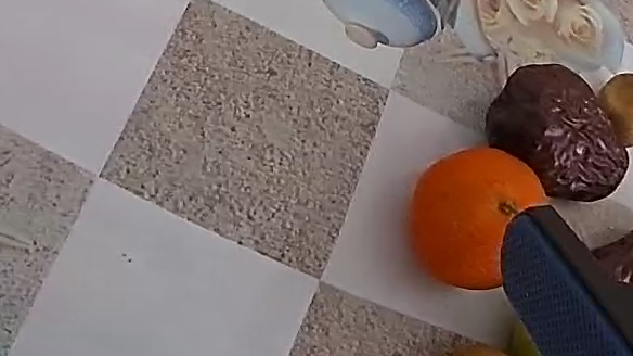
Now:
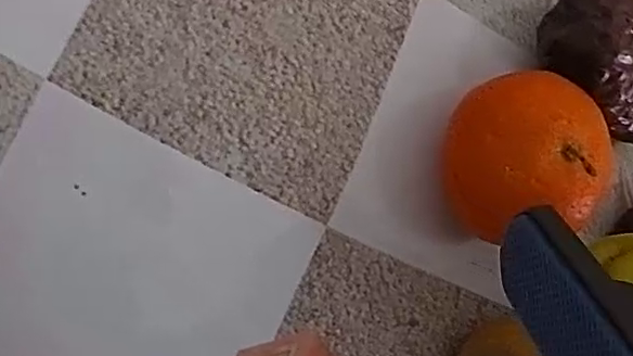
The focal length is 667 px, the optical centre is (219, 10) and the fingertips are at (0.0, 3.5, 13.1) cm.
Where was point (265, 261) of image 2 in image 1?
[271, 308]
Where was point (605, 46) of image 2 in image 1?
[534, 122]
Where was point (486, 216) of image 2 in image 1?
[446, 266]
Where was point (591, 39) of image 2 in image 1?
[520, 118]
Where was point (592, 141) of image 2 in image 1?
[523, 197]
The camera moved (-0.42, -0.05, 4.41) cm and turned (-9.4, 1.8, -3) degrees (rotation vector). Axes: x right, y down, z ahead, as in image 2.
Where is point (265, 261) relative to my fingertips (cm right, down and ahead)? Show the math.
Same point in image 1: (271, 308)
Lens distortion: too large to triangulate
Depth by eye ≈ 13.1 cm
Right of the camera ≈ 0.9 cm
Down from the camera ≈ 5.2 cm
From the fingertips = (right, down, depth) - fingertips = (0.9, 5.2, 13.1) - (0.0, 3.5, 13.1) = (0.9, 1.7, 0.0) cm
Between the fingers? maybe
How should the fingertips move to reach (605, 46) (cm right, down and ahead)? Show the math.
Same point in image 1: (534, 122)
Lens distortion: too large to triangulate
Depth by eye ≈ 13.1 cm
Right of the camera ≈ 8.6 cm
Down from the camera ≈ 0.8 cm
From the fingertips = (right, down, depth) - fingertips = (8.6, 0.8, 13.1) - (0.0, 3.5, 13.1) = (8.6, -2.7, 0.0) cm
Between the fingers? no
